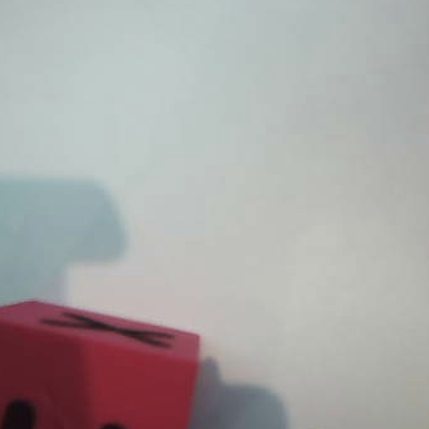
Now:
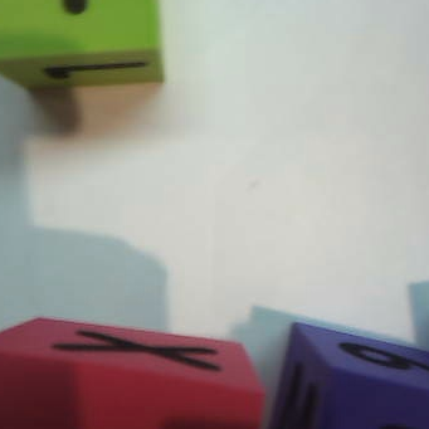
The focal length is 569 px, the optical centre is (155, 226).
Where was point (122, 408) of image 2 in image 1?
moved
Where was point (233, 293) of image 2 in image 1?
out of view
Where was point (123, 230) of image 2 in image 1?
out of view
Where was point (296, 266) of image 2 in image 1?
out of view
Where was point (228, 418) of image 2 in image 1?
moved
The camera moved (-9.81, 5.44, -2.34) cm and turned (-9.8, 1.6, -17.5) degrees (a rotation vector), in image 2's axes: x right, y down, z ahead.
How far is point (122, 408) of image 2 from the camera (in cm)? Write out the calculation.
Same point in image 1: it moved, so can't triangulate
Estimated depth: about 8.1 cm
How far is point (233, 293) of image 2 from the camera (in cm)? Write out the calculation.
Same point in image 1: out of view, so can't triangulate
Estimated depth: about 20.2 cm
